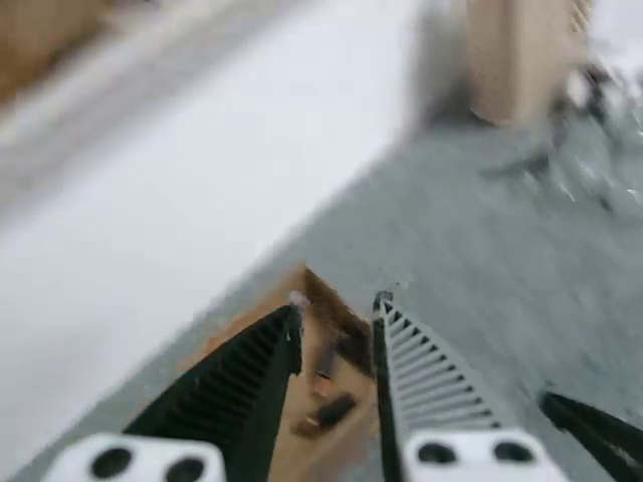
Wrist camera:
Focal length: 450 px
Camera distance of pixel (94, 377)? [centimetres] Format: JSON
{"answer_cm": 46}
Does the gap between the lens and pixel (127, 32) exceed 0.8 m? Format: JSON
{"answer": false}
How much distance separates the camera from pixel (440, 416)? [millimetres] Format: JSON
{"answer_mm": 86}
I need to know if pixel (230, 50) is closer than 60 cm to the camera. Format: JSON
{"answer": true}
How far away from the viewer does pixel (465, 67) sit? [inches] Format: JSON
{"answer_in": 25}
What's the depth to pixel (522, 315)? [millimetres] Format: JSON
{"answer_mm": 398}
